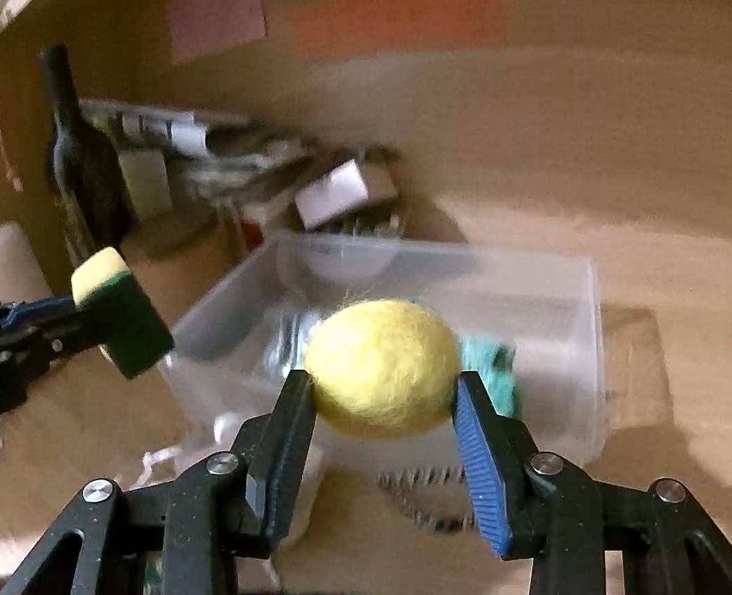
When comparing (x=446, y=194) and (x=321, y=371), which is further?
(x=446, y=194)

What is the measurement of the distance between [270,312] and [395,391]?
0.25 meters

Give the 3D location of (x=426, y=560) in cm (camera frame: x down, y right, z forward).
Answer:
(13.6, 3.0, 18.7)

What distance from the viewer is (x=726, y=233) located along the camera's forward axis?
28.4 cm

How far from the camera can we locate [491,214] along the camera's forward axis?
38.5 cm

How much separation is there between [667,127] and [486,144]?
16.6cm

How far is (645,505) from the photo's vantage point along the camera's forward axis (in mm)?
62

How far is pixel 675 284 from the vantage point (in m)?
0.33

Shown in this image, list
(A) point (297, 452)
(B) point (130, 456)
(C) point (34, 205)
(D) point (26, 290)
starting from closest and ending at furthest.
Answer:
(A) point (297, 452) < (B) point (130, 456) < (D) point (26, 290) < (C) point (34, 205)

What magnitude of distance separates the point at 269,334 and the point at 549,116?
294 mm

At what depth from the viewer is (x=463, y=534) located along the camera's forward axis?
7.70 inches

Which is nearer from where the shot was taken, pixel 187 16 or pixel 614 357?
pixel 614 357

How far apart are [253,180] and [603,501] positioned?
0.34m

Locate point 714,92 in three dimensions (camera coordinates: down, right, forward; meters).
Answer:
(-0.166, 0.285, 0.228)

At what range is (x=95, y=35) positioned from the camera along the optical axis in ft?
1.23

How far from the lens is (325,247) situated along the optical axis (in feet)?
1.12

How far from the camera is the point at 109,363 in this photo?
14.18 inches

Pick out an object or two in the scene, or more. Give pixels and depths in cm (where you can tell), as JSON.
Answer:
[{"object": "bin", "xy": [588, 349]}, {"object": "wool ball", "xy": [383, 366], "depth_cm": 10.5}]
